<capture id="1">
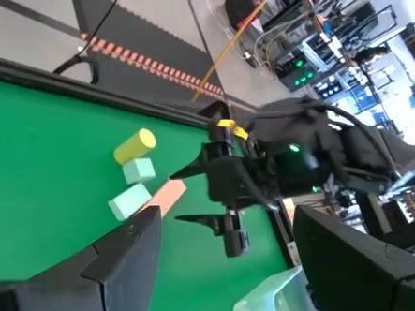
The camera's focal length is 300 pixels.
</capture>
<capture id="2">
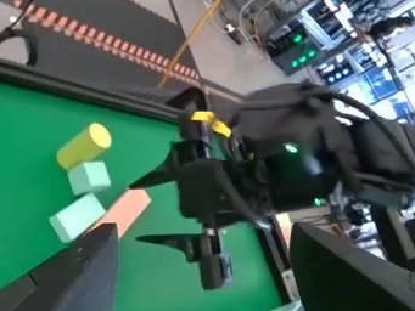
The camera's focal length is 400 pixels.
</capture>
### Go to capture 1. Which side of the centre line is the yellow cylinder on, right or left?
Left

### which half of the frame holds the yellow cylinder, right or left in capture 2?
Left

